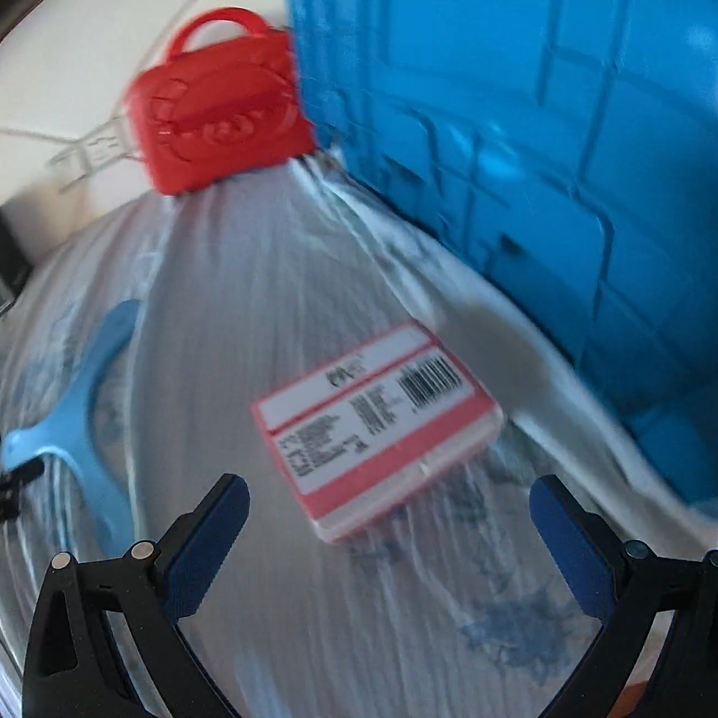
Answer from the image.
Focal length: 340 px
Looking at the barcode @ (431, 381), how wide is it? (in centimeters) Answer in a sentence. Width-wise, the barcode @ (431, 381) comes in at 2.8 centimeters.
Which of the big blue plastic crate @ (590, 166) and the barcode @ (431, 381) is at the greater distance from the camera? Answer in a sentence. Between the big blue plastic crate @ (590, 166) and the barcode @ (431, 381), the more distant from the lens is the barcode.
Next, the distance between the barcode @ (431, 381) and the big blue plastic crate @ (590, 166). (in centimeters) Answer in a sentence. As the crow flies, the barcode @ (431, 381) to the big blue plastic crate @ (590, 166) is 12.5 centimeters.
